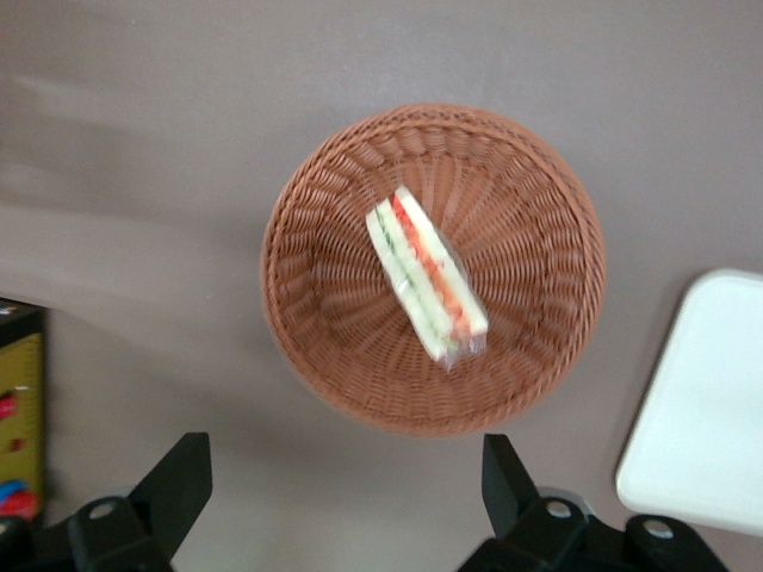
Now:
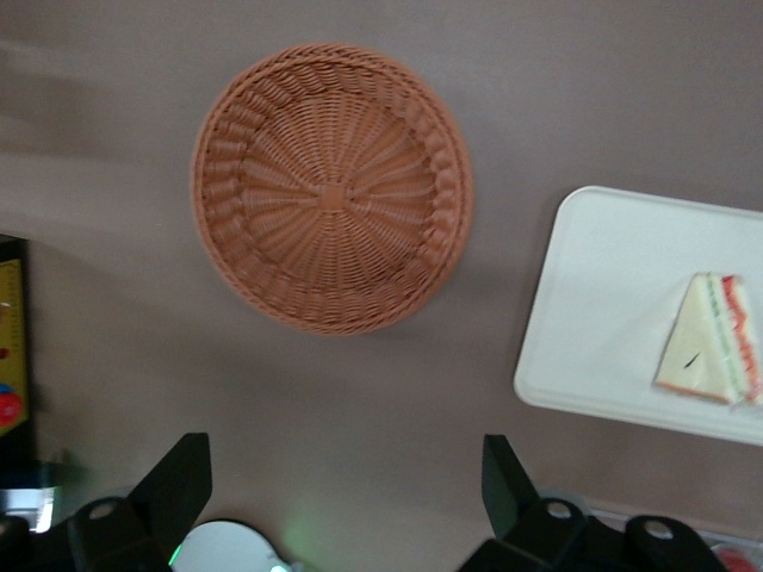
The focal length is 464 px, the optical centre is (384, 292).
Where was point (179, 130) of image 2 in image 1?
[241, 189]
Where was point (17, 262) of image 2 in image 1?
[37, 337]
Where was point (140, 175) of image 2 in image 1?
[189, 239]
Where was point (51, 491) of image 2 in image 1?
out of view
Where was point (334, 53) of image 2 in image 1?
[452, 116]
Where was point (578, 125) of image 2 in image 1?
[717, 202]
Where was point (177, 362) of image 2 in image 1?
[221, 450]
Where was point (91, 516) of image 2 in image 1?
on the gripper
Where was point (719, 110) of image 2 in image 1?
out of view
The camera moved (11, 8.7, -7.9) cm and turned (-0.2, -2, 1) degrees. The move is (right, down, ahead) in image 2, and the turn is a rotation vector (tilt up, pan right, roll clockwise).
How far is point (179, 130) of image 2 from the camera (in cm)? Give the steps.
Same point in image 1: (241, 189)
Lens distortion: small
With the camera's turn undone = (241, 189) rotated by (0.2, 2, -1) degrees = (257, 191)
Shift in x = 257 - 179 = 78 px
Pixels from centre = 257 - 384 = -127 px
Depth = (focal length * move right - pixels from centre * move ahead) / shift = (464 * 11 - (-127) * (-7.9)) / 78 = (5104 - 1003.3) / 78 = 4100.7 / 78 = 52.6 cm
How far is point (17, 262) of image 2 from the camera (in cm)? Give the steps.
Same point in image 1: (37, 337)
Lens distortion: small
With the camera's turn undone = (37, 337) rotated by (0.2, 2, -1) degrees = (63, 340)
Shift in y = 340 - 262 = 78 px
Pixels from centre = 340 - 292 = 48 px
Depth = (focal length * move down - pixels from centre * move ahead) / shift = (464 * 8.7 - 48 * (-7.9)) / 78 = (4036.8 - (-379.2)) / 78 = 4416 / 78 = 56.6 cm
